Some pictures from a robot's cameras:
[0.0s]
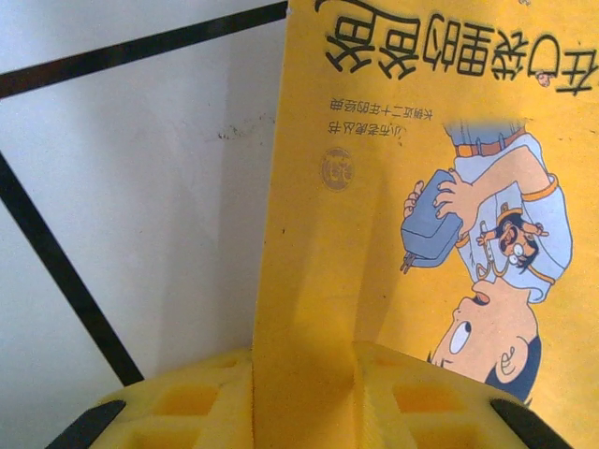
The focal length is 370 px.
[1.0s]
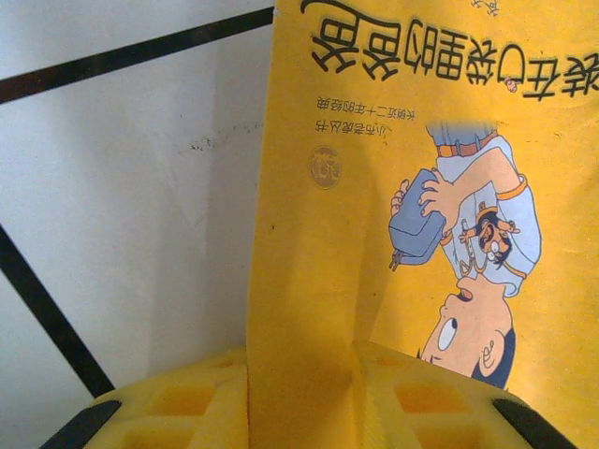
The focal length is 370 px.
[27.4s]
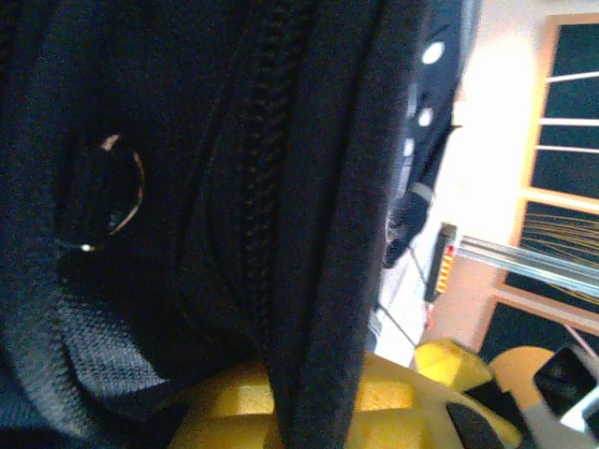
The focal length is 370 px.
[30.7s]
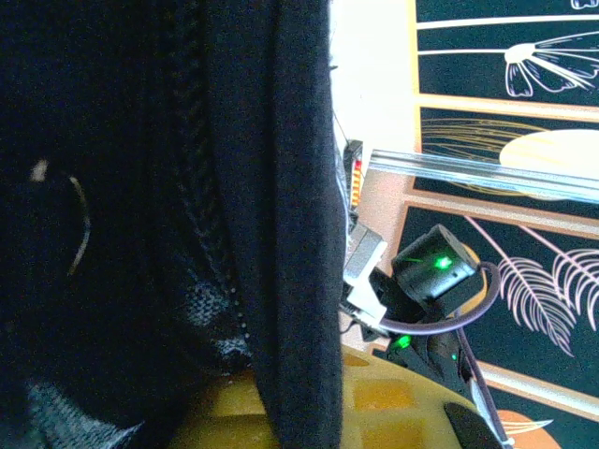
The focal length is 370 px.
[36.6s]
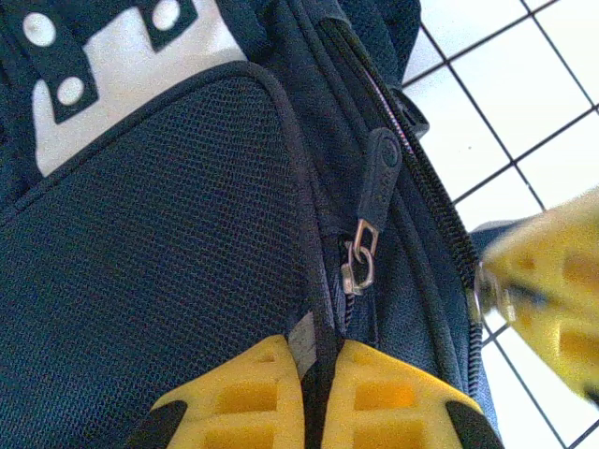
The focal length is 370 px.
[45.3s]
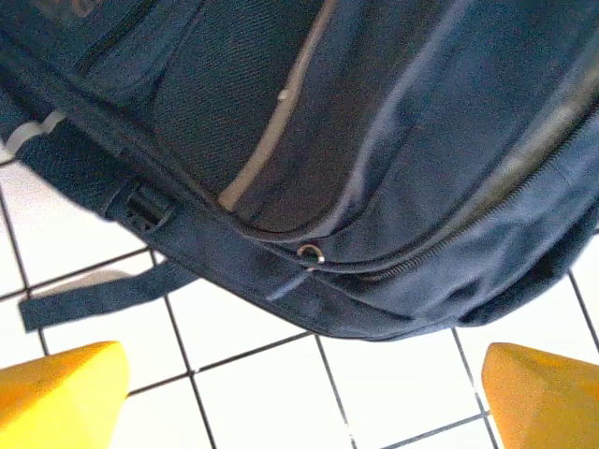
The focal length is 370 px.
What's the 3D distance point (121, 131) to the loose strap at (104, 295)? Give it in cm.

12.7cm

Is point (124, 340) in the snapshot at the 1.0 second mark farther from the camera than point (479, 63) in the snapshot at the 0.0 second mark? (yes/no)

no

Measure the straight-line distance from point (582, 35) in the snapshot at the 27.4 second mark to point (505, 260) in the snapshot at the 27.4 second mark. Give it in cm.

56.4cm

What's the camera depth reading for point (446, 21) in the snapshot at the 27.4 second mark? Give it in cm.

25.8cm

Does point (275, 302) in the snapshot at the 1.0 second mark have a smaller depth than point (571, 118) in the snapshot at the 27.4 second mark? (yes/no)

yes

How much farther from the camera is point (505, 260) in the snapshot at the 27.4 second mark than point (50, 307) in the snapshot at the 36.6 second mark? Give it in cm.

68.3cm

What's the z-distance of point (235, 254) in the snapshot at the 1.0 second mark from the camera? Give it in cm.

8.7cm

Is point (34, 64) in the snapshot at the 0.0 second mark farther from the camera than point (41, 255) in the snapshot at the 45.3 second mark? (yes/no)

no

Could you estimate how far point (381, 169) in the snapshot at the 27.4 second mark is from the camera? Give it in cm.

6.3cm

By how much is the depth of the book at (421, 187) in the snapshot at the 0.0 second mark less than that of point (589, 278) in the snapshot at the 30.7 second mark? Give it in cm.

66.5cm

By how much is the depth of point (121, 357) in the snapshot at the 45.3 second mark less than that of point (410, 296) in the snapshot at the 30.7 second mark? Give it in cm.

25.0cm

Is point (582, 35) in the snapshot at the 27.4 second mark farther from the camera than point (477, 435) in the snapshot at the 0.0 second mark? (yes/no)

yes

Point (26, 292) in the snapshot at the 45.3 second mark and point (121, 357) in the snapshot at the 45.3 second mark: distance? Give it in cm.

25.2cm

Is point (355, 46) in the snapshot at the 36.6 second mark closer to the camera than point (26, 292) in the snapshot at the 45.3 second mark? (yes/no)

yes

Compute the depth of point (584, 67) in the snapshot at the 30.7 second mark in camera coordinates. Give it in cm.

49.3cm

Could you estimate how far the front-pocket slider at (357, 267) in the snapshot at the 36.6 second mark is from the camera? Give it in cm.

9.4cm

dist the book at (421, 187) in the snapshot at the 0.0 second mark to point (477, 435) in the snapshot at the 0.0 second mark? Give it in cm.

5.6cm

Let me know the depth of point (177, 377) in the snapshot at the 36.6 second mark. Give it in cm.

12.1cm

